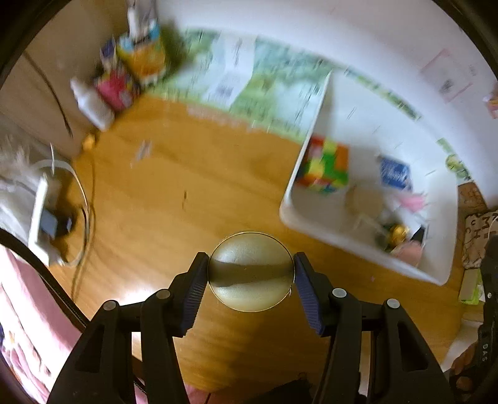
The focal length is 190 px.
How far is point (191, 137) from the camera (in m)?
0.259
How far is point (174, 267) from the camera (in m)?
0.220
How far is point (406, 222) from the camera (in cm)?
23.4
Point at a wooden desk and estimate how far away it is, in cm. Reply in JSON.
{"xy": [187, 202], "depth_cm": 23.8}
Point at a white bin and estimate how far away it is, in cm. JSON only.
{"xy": [342, 239], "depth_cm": 21.0}
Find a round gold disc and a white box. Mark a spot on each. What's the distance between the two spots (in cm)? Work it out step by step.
Round gold disc: at (251, 271), depth ~ 10.2 cm
White box: at (358, 132), depth ~ 26.8 cm
Gap in the image plane ~ 24.5 cm
Depth gap = 26.8 - 10.2 = 16.6 cm
Distance = sqrt(gap in the image plane**2 + depth gap**2) = sqrt(24.5**2 + 16.6**2) = 29.6 cm
